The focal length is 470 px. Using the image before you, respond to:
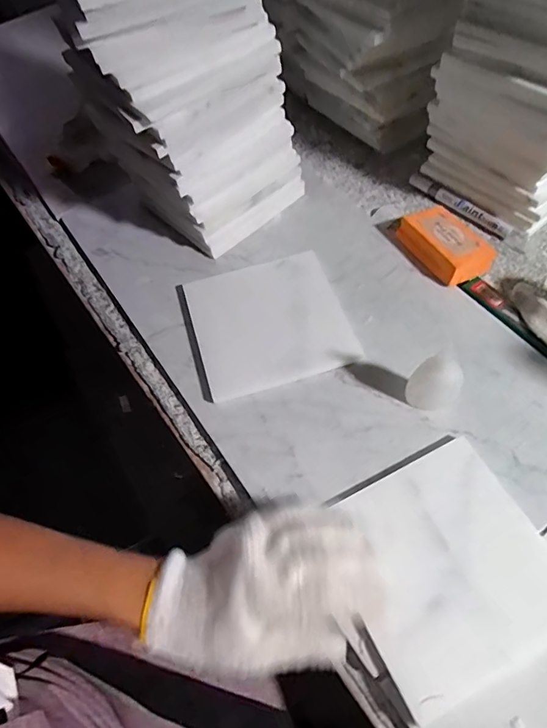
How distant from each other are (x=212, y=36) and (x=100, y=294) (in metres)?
0.293

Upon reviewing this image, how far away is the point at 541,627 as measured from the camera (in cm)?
33.5

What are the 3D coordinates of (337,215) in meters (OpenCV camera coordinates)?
(0.078, -0.182, 0.578)

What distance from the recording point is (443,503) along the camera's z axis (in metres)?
0.384

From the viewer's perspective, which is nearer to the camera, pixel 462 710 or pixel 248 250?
pixel 462 710

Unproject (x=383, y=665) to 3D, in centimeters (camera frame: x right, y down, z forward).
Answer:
(7.9, 21.6, 33.8)

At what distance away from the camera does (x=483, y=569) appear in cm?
35.7

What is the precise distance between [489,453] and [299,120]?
53.6cm

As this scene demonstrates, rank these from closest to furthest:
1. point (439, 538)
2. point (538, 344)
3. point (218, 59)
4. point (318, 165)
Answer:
point (439, 538) → point (218, 59) → point (538, 344) → point (318, 165)

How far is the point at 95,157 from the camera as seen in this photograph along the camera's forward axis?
64.6cm

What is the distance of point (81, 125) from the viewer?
635mm

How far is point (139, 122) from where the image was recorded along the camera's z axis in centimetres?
40.4

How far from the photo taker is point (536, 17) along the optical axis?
0.399 meters

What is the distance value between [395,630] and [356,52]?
22.49 inches

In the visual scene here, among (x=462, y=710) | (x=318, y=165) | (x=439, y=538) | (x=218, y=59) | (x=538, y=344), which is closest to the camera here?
(x=462, y=710)

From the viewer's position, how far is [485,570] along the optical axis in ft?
1.167

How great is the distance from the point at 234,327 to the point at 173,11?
0.270 meters

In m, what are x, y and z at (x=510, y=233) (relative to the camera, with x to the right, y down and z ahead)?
(0.271, -0.149, 0.539)

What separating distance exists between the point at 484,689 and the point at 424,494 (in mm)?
134

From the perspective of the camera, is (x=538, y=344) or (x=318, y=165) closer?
(x=538, y=344)

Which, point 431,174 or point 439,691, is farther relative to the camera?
point 431,174

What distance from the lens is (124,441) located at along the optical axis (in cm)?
141.9

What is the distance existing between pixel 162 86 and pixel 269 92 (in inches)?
4.71
